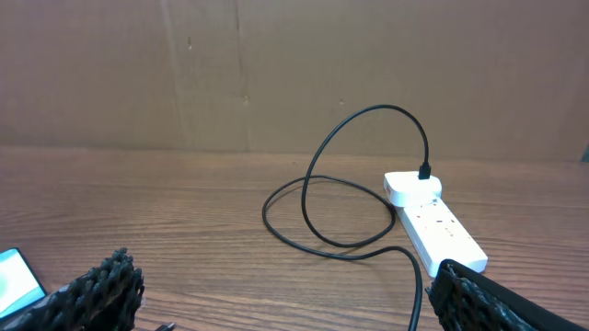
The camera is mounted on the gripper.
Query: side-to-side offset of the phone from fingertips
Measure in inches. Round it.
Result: left 11
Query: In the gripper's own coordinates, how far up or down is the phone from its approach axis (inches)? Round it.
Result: down 7
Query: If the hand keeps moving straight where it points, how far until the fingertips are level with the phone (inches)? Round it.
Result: 6
